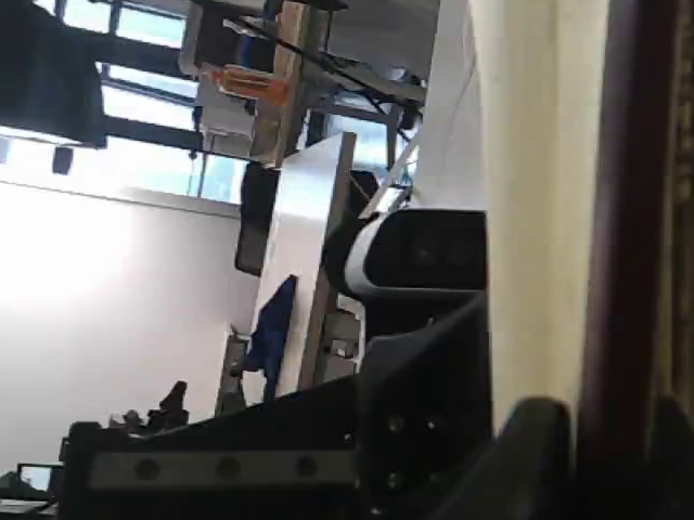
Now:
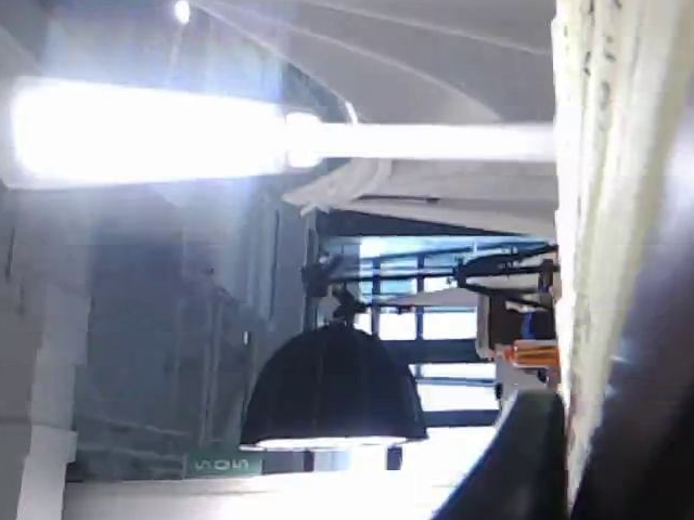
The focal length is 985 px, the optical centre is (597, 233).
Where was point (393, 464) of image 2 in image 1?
[60, 166]
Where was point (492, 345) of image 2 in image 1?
[199, 62]
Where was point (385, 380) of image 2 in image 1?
[65, 71]
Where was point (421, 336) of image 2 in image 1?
[114, 32]
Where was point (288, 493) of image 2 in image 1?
out of view
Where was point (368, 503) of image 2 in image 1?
[29, 200]
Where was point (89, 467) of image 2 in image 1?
out of view
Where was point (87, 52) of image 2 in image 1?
out of view
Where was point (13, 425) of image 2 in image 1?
out of view
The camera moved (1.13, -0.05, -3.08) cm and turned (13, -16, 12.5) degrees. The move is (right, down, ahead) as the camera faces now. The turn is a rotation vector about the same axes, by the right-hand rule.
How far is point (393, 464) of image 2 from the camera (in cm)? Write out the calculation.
In image 1: (60, 166)
Lens distortion: small
Without the rotation = (60, 166) rotated by (-13, 16, -12.5) degrees = (390, 467)
Shift in x = 390 - 393 = -3 px, too small to triangulate
Depth: about 443.7 cm
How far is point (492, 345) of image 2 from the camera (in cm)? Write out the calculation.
In image 1: (199, 62)
Lens distortion: small
Without the rotation = (199, 62) rotated by (-13, 16, -12.5) degrees = (492, 346)
Shift in y = 346 - 345 = 1 px, too small to triangulate
Depth: about 365.3 cm
